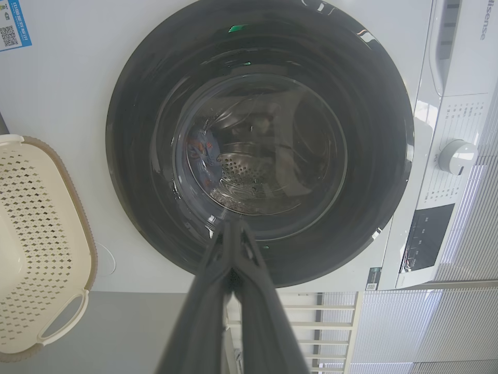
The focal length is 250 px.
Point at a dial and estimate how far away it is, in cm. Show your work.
Pixel: (457, 156)
Edge pixels: (450, 172), (463, 140)
Span in pixels = √((463 − 450)² + (172 − 140)²) = 35 px
Physical span ≈ 5.4 cm
Depth = focal length × physical span ÷ span in pixels = 250 × 5.4 ÷ 35 = 38.6 cm
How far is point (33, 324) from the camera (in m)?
0.384
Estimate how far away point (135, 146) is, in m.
0.403
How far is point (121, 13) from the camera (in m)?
0.345
